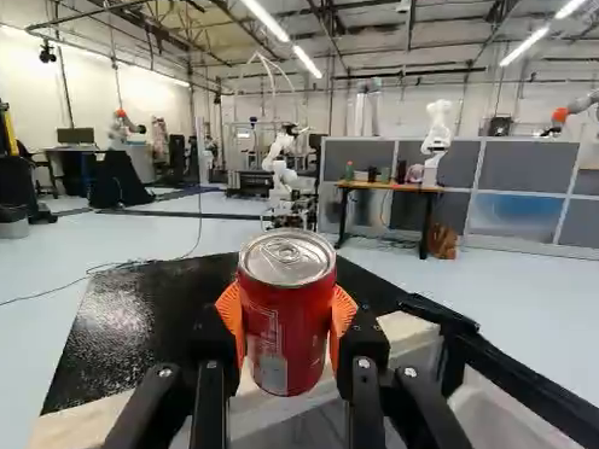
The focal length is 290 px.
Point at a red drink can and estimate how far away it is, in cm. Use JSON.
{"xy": [286, 348], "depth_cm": 17.5}
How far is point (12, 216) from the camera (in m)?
3.314
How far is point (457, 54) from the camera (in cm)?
691.3
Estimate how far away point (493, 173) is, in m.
3.098
